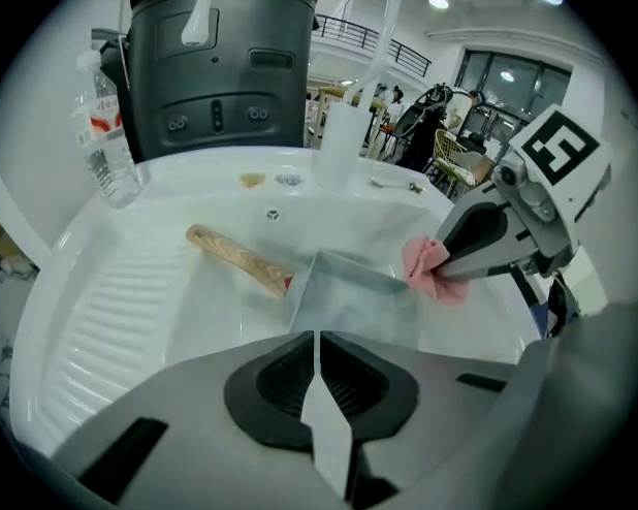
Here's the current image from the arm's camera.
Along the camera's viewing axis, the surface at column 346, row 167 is 208 mm out.
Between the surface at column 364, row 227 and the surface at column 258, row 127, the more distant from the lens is the surface at column 258, row 127.
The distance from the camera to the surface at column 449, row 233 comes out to 139 mm.
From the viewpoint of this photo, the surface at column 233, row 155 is 215 mm away.
